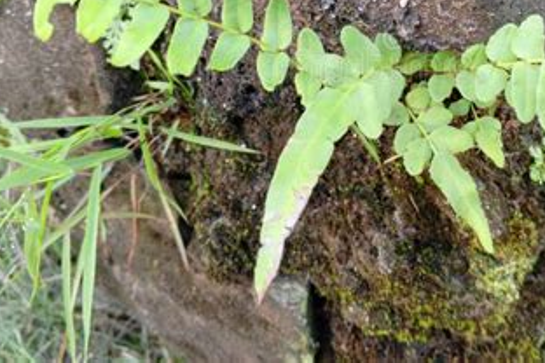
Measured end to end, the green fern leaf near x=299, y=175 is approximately three inches.
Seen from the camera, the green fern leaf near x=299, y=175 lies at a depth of twenty inches.
